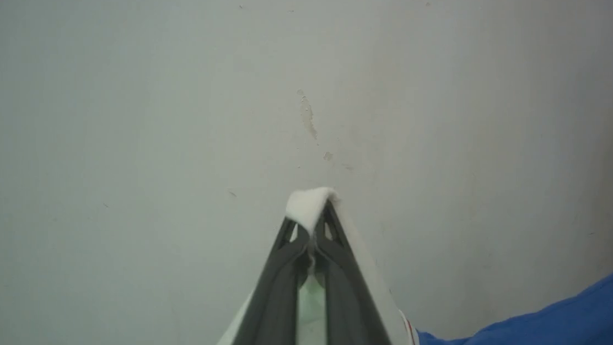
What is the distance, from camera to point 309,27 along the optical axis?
0.377 m

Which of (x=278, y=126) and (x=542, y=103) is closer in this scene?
(x=278, y=126)

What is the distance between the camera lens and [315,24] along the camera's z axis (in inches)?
14.84

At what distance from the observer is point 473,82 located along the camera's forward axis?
418 mm

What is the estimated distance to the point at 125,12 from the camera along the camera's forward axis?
13.46 inches

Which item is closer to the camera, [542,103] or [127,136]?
[127,136]

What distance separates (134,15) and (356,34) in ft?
0.965

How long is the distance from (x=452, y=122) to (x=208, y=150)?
1.230 ft

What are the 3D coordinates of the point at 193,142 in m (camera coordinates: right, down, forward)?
(-0.155, -0.041, 0.380)

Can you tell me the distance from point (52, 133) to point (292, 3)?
357 millimetres

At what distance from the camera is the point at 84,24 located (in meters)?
0.336

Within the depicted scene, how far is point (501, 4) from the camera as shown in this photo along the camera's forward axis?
40.8 centimetres

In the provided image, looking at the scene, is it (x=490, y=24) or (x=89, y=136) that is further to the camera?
(x=490, y=24)

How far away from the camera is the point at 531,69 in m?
0.429

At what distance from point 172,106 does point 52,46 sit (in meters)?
0.156

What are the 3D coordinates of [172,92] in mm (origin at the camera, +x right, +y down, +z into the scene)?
(-178, -106, 367)

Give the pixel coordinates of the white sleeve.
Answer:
[306,203]

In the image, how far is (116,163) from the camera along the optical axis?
0.366m
